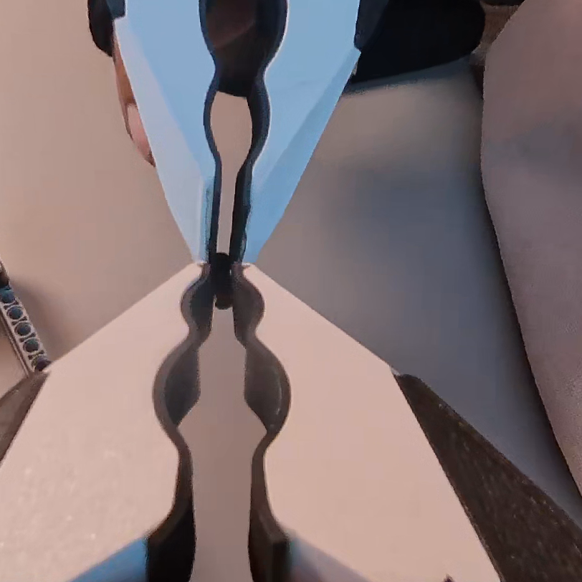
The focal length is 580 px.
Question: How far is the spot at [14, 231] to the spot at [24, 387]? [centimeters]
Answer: 18.1 centimetres.

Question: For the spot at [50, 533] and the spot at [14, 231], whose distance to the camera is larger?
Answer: The spot at [14, 231].

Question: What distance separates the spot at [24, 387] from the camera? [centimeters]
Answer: 8.8 centimetres.

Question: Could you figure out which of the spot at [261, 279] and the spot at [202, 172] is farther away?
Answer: The spot at [202, 172].

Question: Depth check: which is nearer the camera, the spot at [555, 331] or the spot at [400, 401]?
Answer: The spot at [400, 401].

